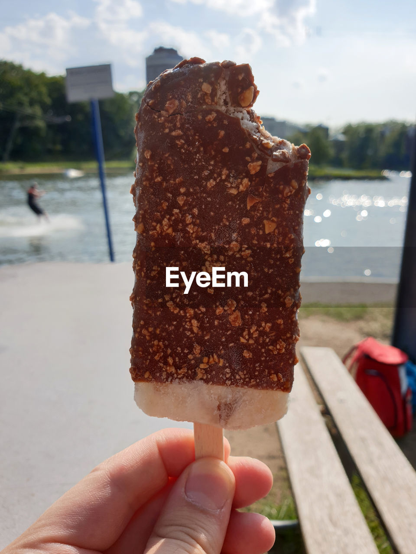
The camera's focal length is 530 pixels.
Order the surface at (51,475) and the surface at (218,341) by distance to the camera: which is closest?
The surface at (218,341).
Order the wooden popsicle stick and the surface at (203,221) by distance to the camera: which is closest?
The surface at (203,221).
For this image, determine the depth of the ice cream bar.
15.4 cm.
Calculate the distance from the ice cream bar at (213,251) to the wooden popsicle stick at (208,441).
6.6 cm.
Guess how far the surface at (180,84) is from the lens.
14.8 cm.
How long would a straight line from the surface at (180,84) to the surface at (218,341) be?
7.5 cm.
